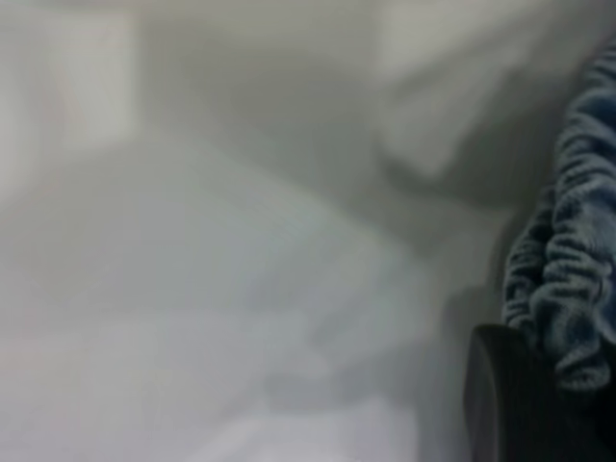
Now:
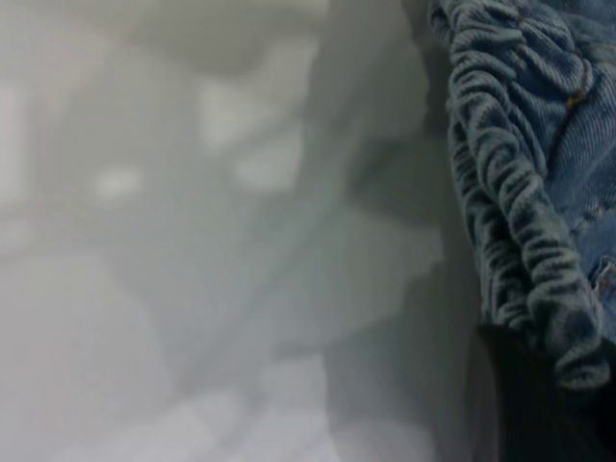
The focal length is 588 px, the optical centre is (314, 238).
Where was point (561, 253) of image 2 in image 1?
moved
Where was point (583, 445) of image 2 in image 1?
on the gripper
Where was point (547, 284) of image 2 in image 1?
moved
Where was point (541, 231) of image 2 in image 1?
moved
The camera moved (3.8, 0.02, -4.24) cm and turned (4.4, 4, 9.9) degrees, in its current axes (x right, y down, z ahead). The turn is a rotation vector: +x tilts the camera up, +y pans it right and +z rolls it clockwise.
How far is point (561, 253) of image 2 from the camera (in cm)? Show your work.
In image 1: it moved, so can't triangulate
Estimated depth ≈ 12.2 cm
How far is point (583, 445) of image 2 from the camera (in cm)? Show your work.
In image 1: it moves with the camera, so can't triangulate
Estimated depth ≈ 8.8 cm
